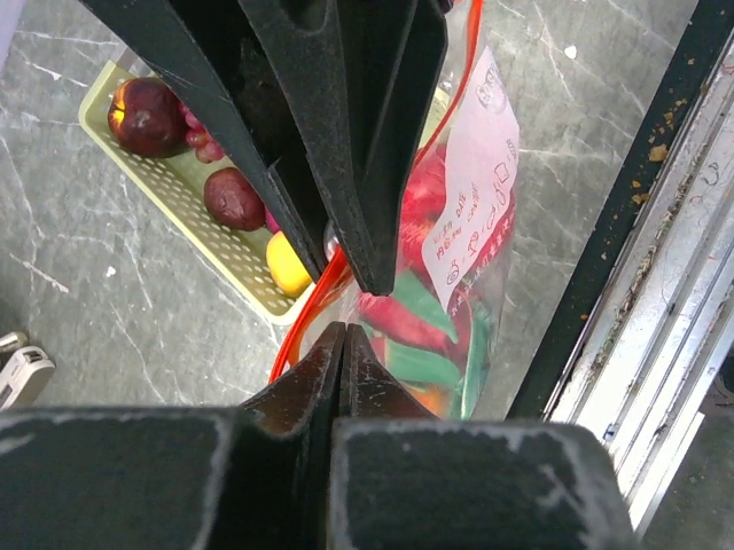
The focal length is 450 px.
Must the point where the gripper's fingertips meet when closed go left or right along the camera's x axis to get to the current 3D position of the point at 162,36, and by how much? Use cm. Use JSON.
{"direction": "left", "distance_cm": 4.2}

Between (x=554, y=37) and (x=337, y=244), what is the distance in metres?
0.349

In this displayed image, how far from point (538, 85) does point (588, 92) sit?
40 millimetres

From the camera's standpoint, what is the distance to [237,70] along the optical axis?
0.098 meters

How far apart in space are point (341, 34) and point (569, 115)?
1.118 ft

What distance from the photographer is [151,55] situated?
93 millimetres

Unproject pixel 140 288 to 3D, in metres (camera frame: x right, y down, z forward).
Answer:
(-0.243, 0.011, 0.482)

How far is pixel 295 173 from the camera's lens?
11.7 cm

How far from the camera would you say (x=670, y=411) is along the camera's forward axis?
1.102ft

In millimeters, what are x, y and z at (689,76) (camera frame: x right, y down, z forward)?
(255, -159, 350)

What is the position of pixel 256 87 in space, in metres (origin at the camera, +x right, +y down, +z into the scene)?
(-0.025, -0.044, 0.103)

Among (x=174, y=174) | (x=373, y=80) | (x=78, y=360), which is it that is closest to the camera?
(x=373, y=80)

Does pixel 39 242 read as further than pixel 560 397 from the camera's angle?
Yes

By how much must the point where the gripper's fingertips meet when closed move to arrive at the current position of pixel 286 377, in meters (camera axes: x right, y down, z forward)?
(-0.019, 0.003, -0.052)

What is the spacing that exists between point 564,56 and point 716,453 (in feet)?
2.816

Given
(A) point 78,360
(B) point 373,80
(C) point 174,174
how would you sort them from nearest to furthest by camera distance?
(B) point 373,80, (C) point 174,174, (A) point 78,360

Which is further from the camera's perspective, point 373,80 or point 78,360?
point 78,360

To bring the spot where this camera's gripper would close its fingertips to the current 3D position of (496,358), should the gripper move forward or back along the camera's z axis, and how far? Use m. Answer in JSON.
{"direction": "forward", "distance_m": 0.225}

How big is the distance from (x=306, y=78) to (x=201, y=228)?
0.325 metres

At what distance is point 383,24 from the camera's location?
107mm

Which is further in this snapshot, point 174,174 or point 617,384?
point 174,174

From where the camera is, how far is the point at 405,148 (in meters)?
0.129

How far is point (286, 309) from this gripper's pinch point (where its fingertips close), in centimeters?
22.5

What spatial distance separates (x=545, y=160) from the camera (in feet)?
1.212

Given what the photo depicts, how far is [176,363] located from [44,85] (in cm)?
38.0

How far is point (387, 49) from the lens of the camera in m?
0.109

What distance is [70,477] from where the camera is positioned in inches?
1.25
